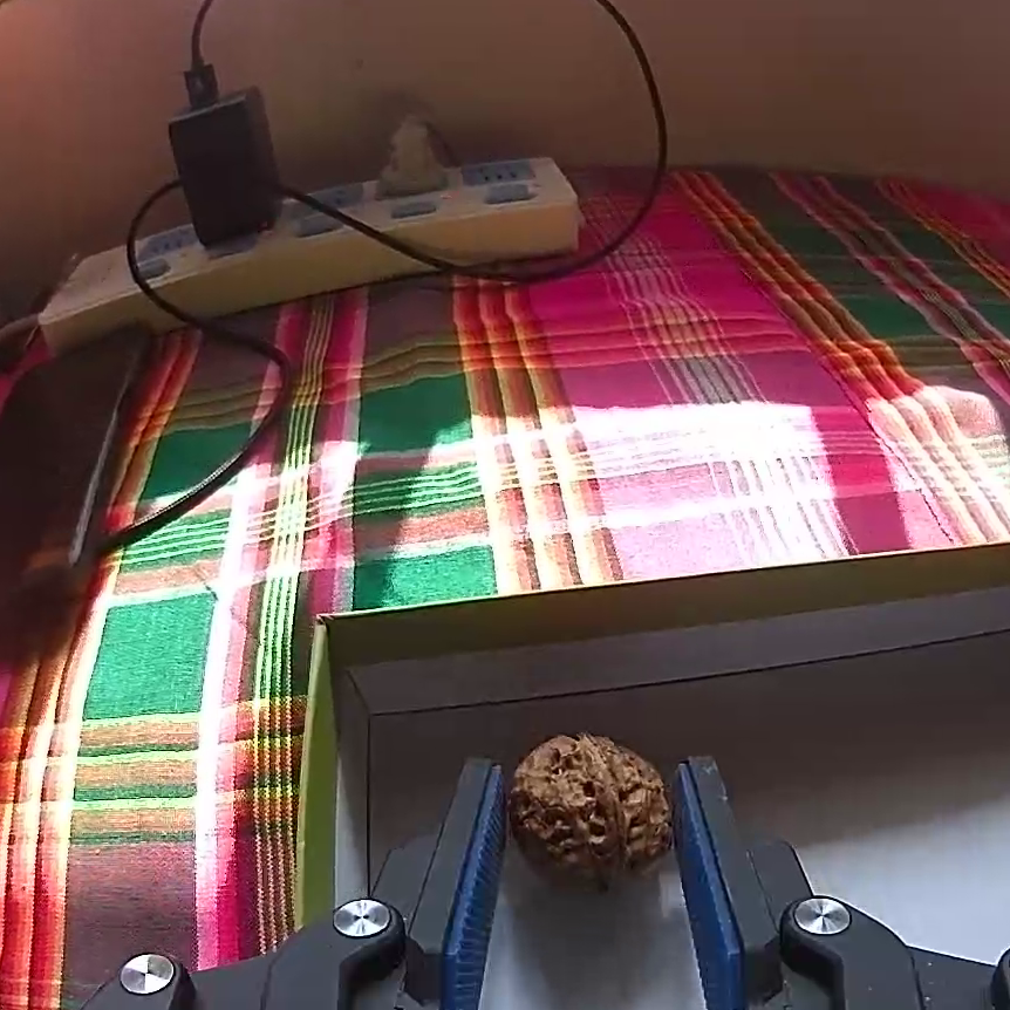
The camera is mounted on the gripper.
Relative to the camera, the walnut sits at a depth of five inches.
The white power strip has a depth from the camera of eleven inches.
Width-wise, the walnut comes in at one inch.
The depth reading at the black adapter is nine inches.
